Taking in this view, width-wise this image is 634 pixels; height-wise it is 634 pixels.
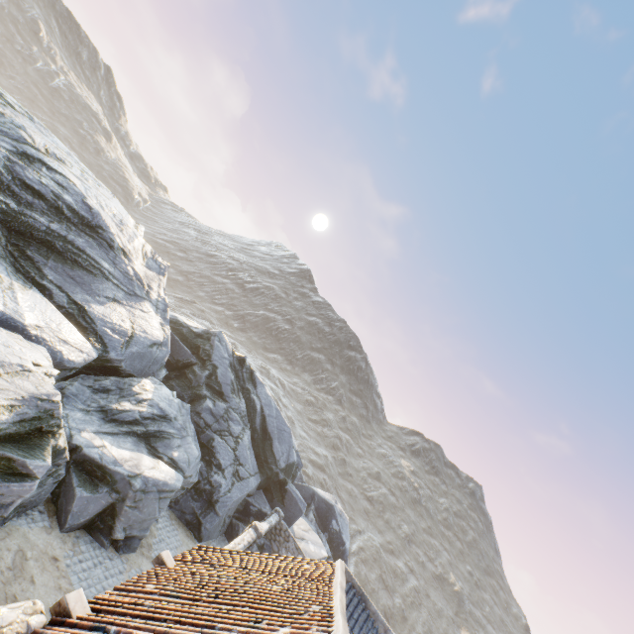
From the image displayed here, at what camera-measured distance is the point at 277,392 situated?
199 ft

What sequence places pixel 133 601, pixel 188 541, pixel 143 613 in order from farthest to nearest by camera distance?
pixel 188 541
pixel 133 601
pixel 143 613

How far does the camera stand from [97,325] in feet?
42.1

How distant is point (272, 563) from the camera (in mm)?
8508

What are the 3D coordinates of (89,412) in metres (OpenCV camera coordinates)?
(-8.71, 3.66, 12.15)

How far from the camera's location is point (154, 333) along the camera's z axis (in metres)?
16.1

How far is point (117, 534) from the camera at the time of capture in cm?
1083

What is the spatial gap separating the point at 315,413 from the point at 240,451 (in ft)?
182

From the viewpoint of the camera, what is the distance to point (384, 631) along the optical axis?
27.9ft

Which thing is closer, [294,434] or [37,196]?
[37,196]

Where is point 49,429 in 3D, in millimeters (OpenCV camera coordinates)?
(-6743, 2829, 7977)

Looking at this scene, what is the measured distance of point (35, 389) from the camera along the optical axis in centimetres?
738

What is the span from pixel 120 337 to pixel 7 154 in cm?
804

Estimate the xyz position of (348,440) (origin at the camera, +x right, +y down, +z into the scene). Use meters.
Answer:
(7.65, 30.23, 77.69)

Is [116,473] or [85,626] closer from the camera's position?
[85,626]

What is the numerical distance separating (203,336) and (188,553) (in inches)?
652

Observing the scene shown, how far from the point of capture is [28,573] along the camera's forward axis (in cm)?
807

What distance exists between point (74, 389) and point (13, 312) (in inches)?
163

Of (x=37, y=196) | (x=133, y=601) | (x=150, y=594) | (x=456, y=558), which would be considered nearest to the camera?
(x=133, y=601)

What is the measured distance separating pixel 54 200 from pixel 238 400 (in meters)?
14.9

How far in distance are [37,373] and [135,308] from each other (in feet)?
28.0

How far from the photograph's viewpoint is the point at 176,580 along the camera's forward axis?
670 cm

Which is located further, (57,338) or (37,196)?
(37,196)
